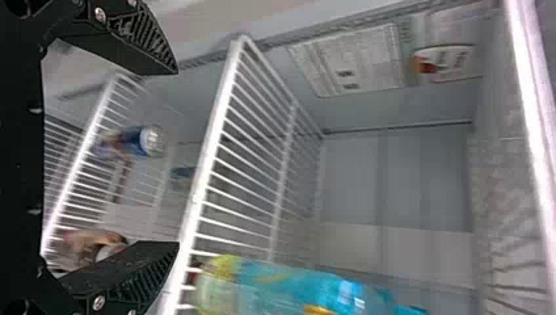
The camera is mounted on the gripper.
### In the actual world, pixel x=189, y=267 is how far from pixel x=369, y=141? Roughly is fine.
440 mm.

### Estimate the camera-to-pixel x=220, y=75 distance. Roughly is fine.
480 mm.

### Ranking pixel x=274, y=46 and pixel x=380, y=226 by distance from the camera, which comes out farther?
Pixel x=380, y=226.

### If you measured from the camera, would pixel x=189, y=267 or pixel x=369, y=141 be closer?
Pixel x=189, y=267.

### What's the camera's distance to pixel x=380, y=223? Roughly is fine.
534 mm.

